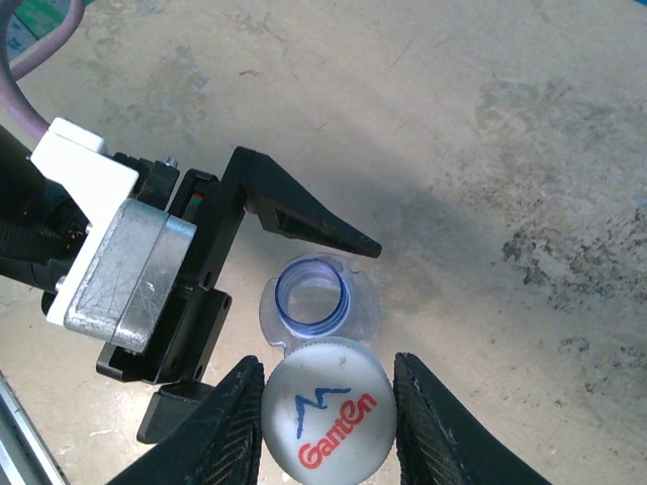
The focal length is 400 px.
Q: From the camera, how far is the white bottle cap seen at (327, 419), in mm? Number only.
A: 88
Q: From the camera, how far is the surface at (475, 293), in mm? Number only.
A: 329
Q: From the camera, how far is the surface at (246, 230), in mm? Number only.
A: 372
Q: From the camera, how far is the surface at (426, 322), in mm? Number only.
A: 325
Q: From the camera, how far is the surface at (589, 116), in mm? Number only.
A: 377
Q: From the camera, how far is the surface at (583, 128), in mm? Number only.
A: 373
